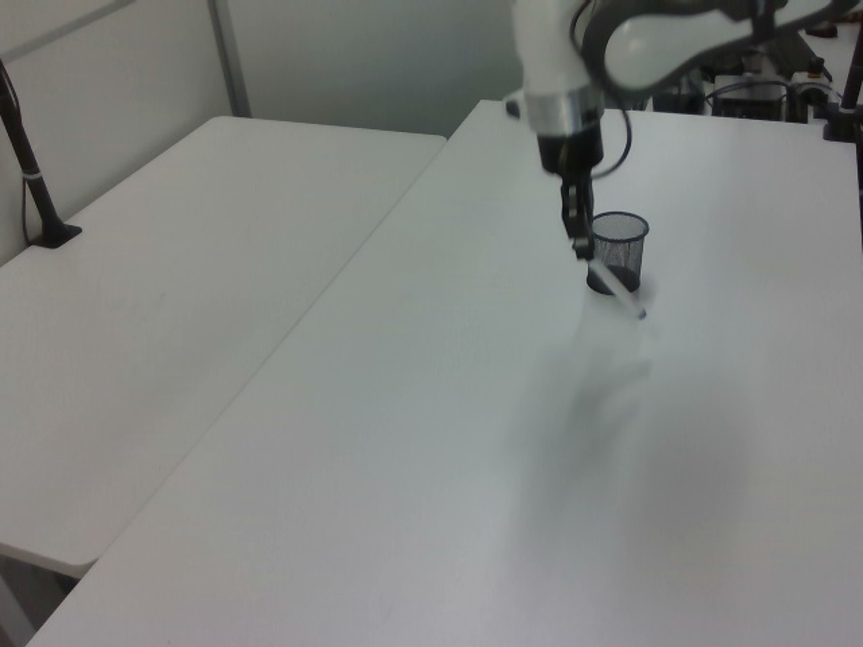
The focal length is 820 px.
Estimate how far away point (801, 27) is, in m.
0.76
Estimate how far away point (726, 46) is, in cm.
77.3
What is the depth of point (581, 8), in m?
0.86
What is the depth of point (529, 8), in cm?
85.7
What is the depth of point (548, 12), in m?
0.85
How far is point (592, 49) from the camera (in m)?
0.80
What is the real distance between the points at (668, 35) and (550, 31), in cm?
14.0
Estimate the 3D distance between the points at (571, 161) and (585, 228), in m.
0.08
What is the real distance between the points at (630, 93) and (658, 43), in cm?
5.8
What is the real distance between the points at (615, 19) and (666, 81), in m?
0.08
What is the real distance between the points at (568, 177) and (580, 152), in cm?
3.2
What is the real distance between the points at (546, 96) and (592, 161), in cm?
9.9
